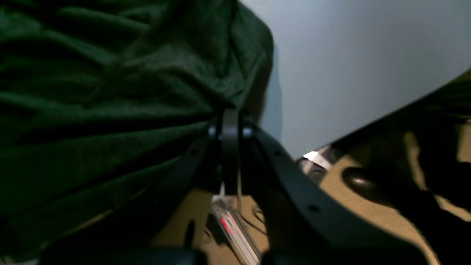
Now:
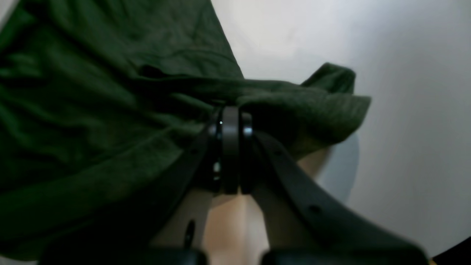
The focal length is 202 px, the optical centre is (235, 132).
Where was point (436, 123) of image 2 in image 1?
out of view
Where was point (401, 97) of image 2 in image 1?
out of view
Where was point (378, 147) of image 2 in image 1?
[290, 21]
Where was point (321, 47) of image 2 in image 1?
out of view
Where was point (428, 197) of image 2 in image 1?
[349, 59]
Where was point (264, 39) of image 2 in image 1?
out of view
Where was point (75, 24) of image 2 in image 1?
out of view
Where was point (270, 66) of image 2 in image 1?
out of view
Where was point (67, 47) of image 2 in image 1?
out of view
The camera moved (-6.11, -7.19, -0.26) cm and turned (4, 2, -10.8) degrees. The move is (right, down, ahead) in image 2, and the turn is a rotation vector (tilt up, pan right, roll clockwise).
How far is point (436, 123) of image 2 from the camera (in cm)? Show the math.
In image 1: out of view, so can't triangulate
Estimated depth ≈ 14.7 cm
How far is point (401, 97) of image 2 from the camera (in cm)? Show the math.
In image 1: out of view, so can't triangulate
Estimated depth ≈ 15.2 cm
